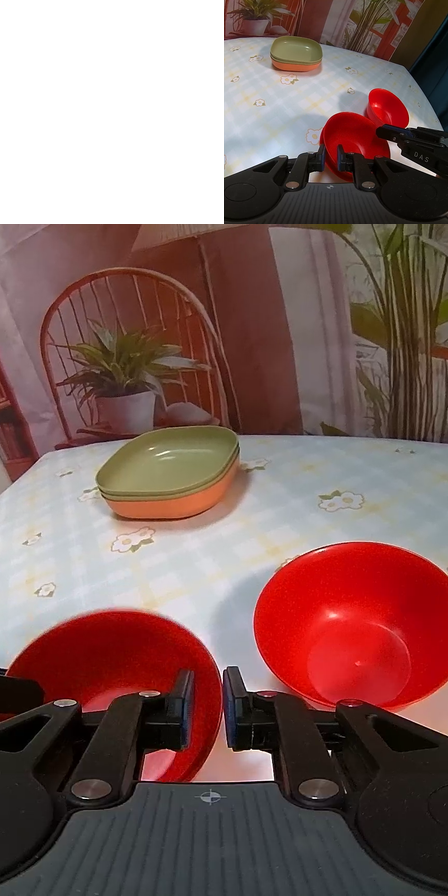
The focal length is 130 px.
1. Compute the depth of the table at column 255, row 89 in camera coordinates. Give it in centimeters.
The camera is separated from the table at column 255, row 89 by 22.6 cm.
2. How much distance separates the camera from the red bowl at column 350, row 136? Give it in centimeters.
The distance from the camera to the red bowl at column 350, row 136 is 19.9 cm.
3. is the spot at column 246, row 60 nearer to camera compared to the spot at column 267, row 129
no
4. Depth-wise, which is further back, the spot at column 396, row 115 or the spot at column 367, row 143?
Of the spot at column 396, row 115 and the spot at column 367, row 143, the more distant from the viewpoint is the spot at column 396, row 115.
